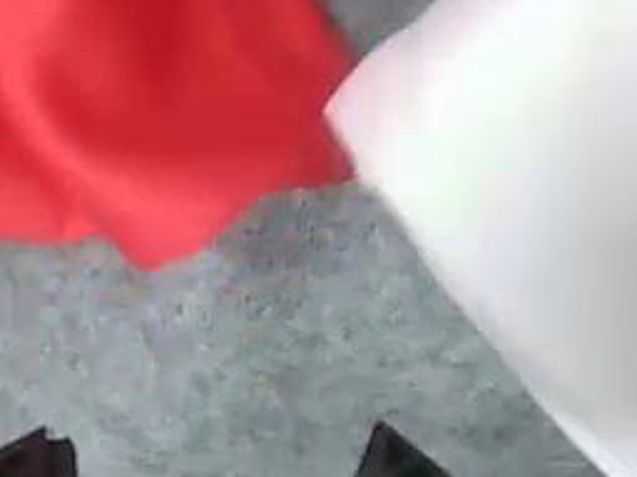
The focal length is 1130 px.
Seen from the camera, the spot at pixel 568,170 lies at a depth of 5.0 in.
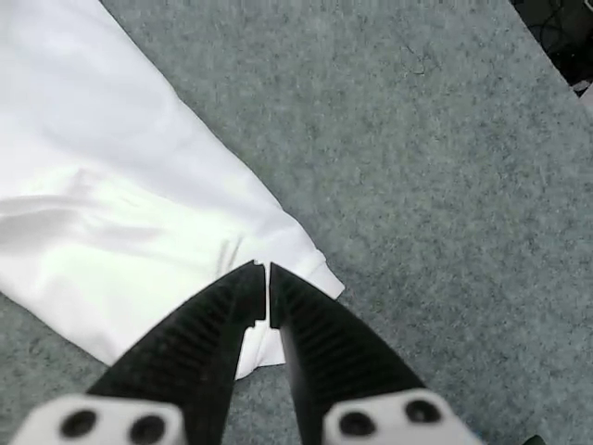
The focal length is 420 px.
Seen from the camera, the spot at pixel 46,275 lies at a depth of 8.0 in.
